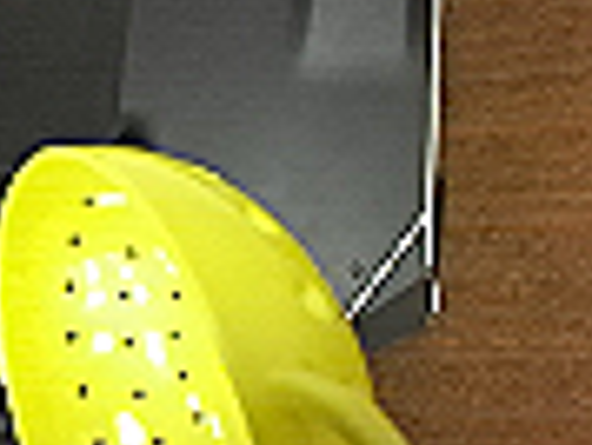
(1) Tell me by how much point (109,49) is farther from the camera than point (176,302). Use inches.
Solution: 10.9 inches
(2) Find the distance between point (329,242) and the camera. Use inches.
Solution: 16.2 inches
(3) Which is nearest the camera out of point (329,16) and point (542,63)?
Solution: point (329,16)
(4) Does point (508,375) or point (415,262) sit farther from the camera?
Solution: point (508,375)
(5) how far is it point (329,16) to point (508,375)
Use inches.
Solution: 17.5 inches
